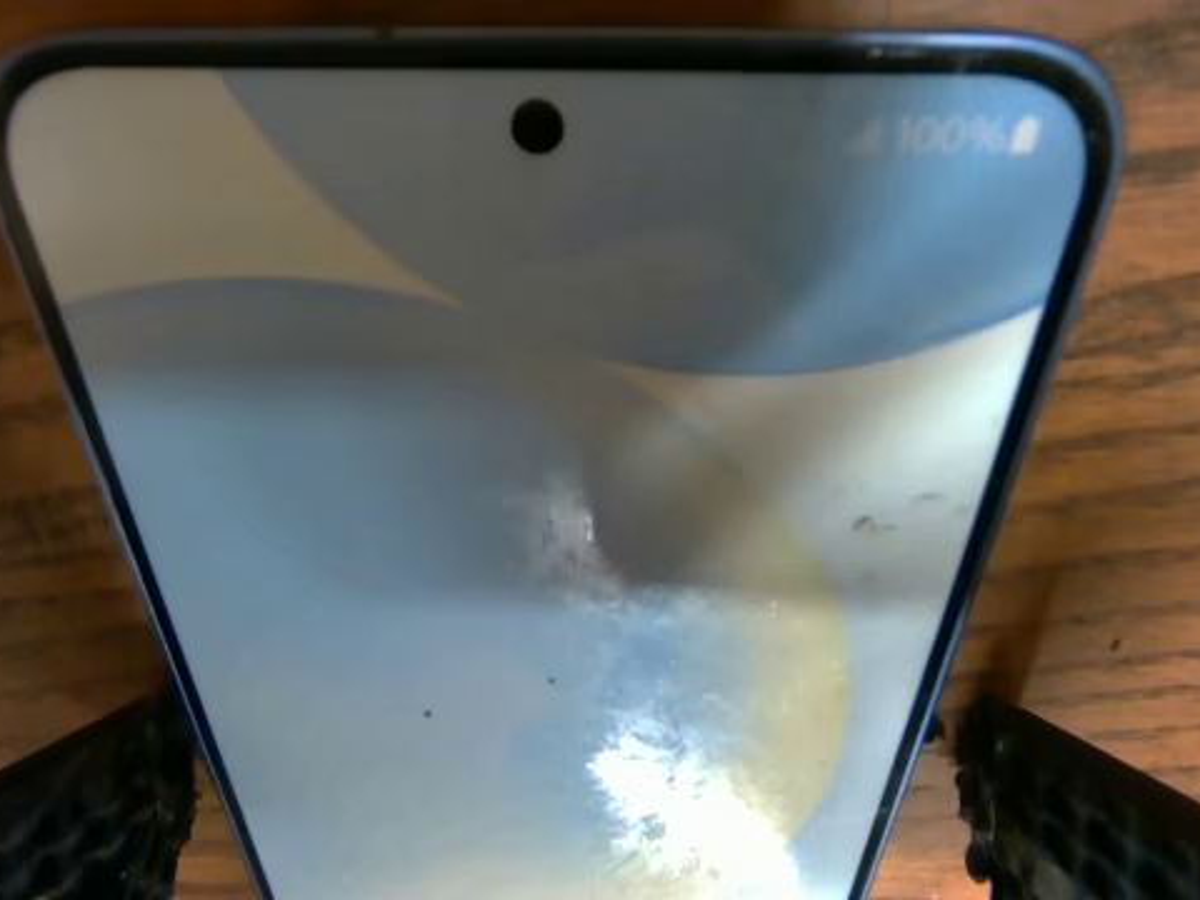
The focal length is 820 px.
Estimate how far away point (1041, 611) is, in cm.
8.5
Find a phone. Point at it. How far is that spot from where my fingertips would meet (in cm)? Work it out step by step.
Where the fingertips would meet: pixel (576, 739), depth ≈ 9.5 cm
Phone: pixel (551, 321), depth ≈ 6.4 cm
Ahead = object depth − fingertip depth = 6.4 − 9.5 = -3.1 cm
Right of the fingertips ≈ -0.2 cm
Down from the fingertips ≈ -4.4 cm
Straight-line distance = √(ahead² + right² + down²) = √((-3.1)² + (-0.2)² + (-4.4)²) = 5.4 cm
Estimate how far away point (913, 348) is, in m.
0.065
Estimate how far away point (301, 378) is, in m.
0.067
